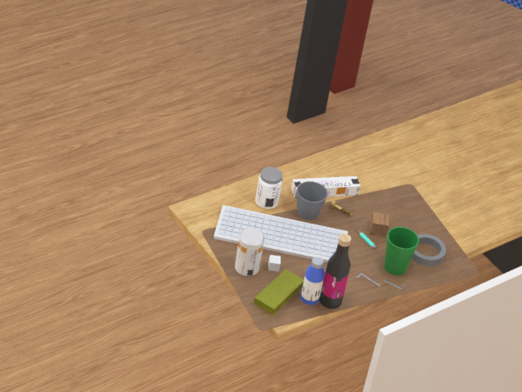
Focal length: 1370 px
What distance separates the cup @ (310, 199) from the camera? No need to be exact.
388 centimetres.

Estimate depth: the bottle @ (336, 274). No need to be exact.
352 centimetres.

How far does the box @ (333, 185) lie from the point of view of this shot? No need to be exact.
392 centimetres.

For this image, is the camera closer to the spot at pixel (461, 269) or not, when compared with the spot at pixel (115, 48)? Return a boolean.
True

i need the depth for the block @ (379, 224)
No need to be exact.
381 centimetres.

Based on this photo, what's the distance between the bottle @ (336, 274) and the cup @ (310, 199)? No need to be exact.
41 centimetres.

